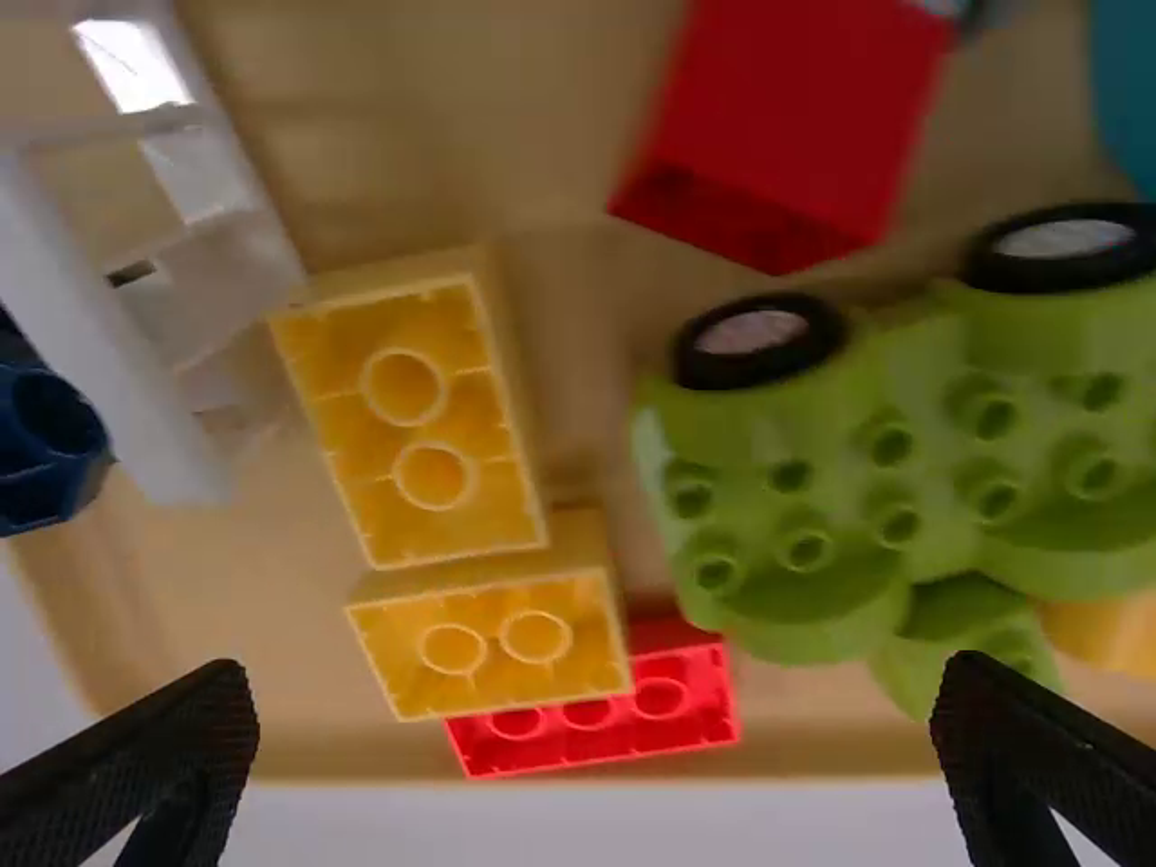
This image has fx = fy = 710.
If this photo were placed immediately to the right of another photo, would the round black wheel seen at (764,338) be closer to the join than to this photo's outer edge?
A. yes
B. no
B. no
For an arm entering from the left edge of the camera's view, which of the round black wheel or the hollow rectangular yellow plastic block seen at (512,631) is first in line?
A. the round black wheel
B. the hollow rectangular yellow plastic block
B. the hollow rectangular yellow plastic block
